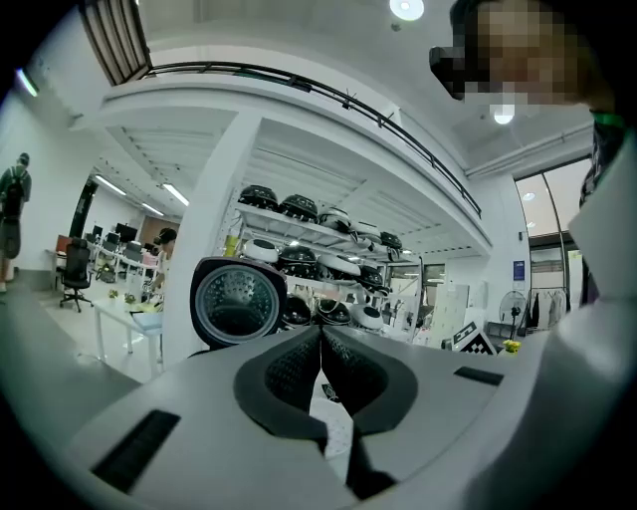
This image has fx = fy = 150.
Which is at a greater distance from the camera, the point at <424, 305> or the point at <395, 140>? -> point at <424, 305>
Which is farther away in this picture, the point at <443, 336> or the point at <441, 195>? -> point at <443, 336>
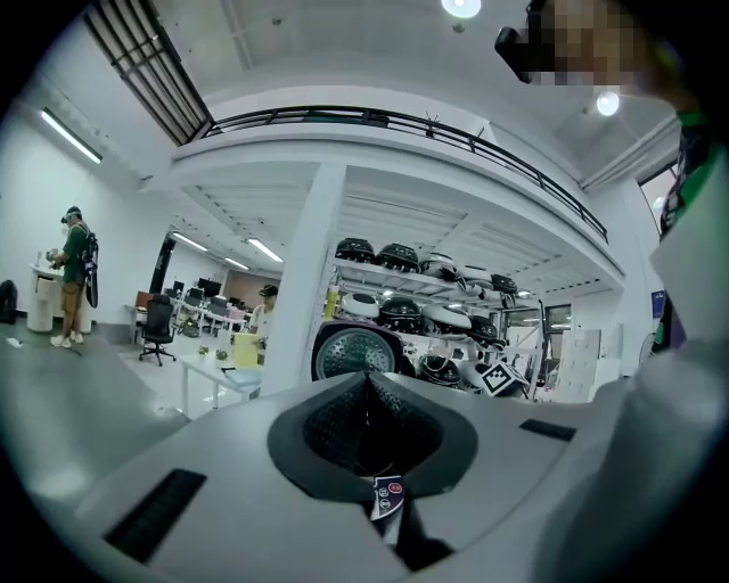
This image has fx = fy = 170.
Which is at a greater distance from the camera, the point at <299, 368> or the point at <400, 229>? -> point at <400, 229>
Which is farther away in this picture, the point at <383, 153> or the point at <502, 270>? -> point at <502, 270>
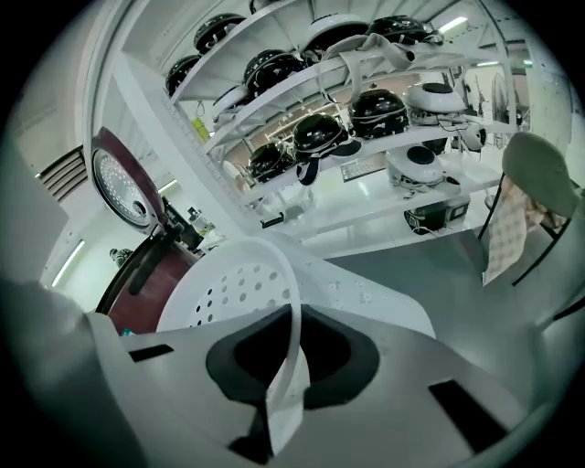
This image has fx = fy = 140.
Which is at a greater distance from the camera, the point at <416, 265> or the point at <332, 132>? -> point at <416, 265>
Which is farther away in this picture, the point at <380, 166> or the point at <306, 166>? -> point at <380, 166>
